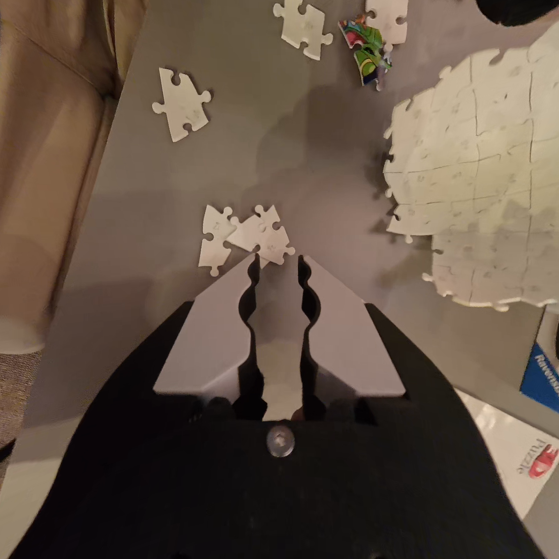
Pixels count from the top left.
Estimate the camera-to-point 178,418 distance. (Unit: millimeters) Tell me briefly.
Somewhere near 57mm.
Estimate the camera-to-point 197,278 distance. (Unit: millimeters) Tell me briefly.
Somewhere near 161mm.
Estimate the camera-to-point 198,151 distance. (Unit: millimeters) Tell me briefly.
Somewhere near 151mm.
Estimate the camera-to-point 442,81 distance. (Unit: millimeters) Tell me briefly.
Somewhere near 129mm.
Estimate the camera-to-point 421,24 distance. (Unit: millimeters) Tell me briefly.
Somewhere near 157mm.
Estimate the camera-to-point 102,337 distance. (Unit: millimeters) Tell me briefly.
Somewhere near 158mm.
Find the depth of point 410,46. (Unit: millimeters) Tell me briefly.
It's roughly 158mm from the lens.
